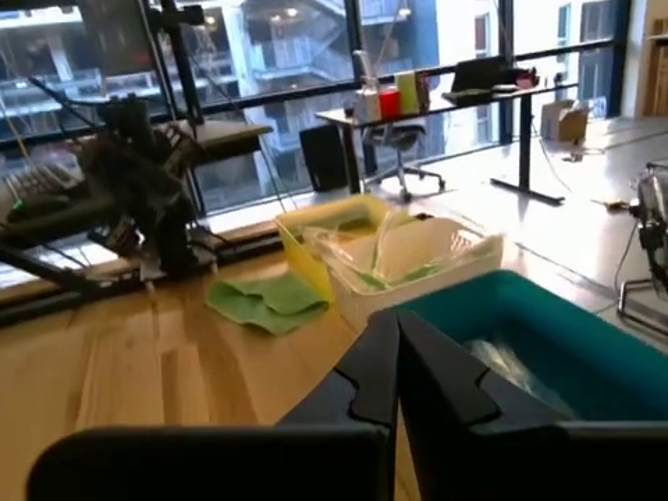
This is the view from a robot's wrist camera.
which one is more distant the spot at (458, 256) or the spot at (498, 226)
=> the spot at (498, 226)
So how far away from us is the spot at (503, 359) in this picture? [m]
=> 0.44 m
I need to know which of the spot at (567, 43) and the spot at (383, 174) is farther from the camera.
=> the spot at (567, 43)
